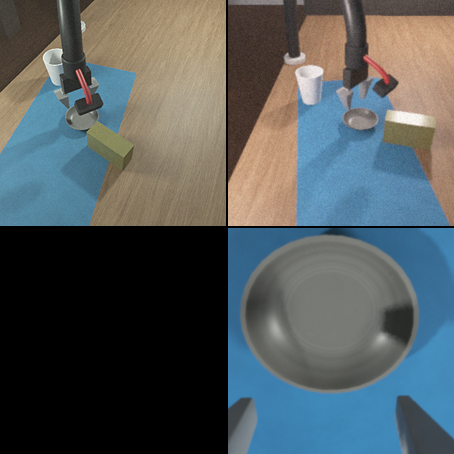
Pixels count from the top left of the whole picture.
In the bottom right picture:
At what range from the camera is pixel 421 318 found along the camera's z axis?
16.8cm

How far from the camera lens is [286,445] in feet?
0.78

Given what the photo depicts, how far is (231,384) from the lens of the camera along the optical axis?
7.85 inches

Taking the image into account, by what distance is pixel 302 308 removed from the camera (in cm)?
15.9

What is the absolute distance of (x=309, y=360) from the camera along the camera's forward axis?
0.18m

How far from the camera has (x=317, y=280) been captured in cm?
14.9

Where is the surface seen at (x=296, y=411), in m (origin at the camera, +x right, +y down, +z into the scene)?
(-0.037, 0.057, 0.215)

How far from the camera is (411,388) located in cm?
20.2

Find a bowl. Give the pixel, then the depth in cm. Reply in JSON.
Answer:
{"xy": [329, 314], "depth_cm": 16.2}

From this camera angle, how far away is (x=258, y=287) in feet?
0.45
